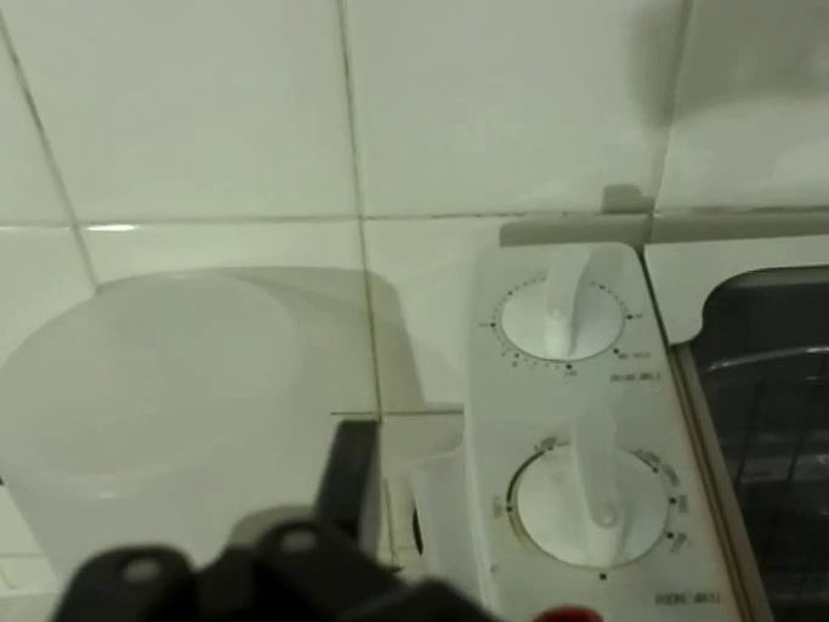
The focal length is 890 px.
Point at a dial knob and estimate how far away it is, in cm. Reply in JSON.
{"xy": [589, 497], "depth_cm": 22.6}
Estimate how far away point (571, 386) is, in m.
0.272
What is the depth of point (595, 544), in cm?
22.3
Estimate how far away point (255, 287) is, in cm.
35.5
